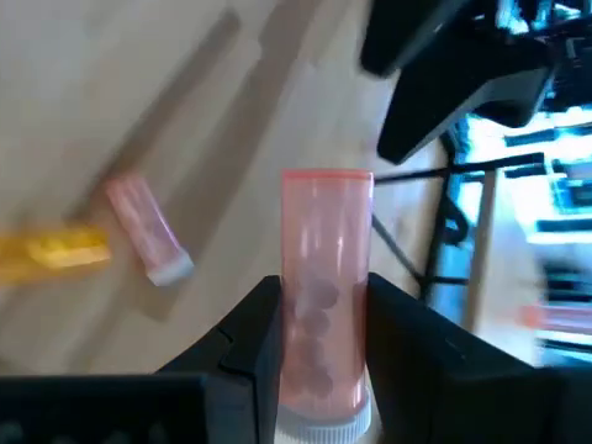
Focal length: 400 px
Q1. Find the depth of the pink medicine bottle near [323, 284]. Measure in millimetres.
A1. 102

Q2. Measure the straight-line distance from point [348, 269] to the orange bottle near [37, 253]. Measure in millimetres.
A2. 164

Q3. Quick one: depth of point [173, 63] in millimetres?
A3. 266

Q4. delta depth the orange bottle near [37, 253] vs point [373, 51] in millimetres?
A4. 61

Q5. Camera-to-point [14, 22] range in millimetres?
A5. 195

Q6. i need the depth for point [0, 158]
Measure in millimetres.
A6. 187

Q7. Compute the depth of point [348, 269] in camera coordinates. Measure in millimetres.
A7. 102

